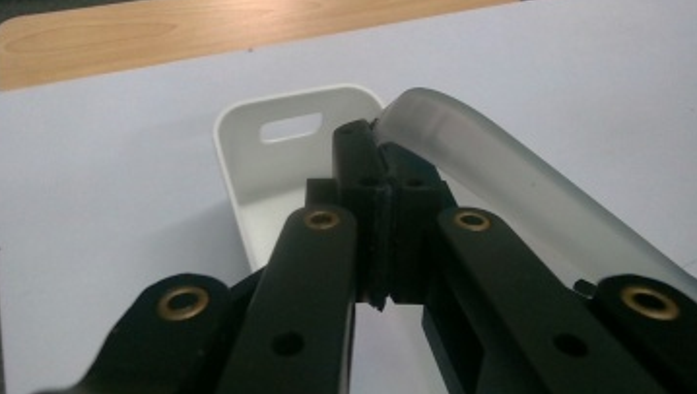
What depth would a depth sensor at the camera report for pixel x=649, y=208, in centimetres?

Approx. 36.5cm

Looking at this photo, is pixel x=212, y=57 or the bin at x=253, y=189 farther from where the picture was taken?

Pixel x=212, y=57

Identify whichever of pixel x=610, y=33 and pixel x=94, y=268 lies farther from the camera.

Pixel x=610, y=33

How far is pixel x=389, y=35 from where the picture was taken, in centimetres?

Approx. 39.7cm

